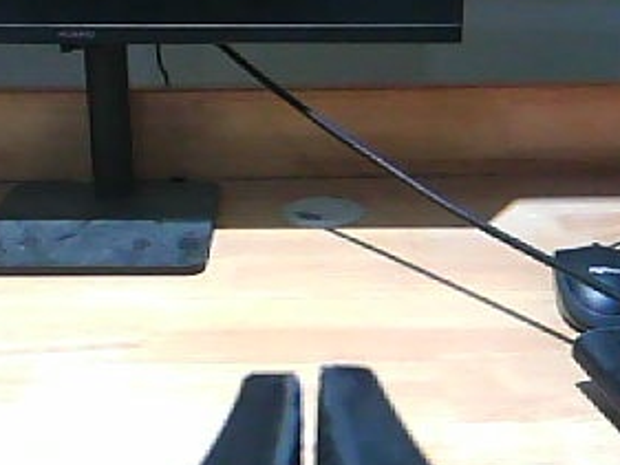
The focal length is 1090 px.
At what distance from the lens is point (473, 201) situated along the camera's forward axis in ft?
2.982

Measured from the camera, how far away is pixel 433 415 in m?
0.600

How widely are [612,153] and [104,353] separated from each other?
1.711 ft

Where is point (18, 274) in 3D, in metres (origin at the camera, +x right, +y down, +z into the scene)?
(-0.203, 0.029, 0.766)

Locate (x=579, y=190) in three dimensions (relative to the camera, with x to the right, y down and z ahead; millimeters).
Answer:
(228, -36, 929)

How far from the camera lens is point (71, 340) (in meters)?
0.675

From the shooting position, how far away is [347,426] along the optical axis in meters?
0.102

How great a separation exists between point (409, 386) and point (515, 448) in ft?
0.263

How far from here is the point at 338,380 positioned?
0.363 ft

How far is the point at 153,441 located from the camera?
57.5cm

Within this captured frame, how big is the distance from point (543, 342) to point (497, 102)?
1.065 feet

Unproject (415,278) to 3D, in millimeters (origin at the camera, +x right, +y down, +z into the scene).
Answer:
(74, 32, 767)

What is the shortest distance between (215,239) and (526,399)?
0.300 meters

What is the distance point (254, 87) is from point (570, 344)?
38.8cm

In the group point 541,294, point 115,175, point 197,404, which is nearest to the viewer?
point 197,404

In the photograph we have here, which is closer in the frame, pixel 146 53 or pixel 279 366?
pixel 279 366

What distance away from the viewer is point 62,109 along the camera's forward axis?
923mm

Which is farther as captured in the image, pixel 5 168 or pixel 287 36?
pixel 5 168

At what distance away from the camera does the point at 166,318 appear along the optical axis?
2.312 feet

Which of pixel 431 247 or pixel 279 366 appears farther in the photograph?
pixel 431 247

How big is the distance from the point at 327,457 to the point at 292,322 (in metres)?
0.600

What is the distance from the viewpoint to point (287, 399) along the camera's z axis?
11.0 cm

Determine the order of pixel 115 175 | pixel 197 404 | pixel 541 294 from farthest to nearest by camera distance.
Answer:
1. pixel 115 175
2. pixel 541 294
3. pixel 197 404
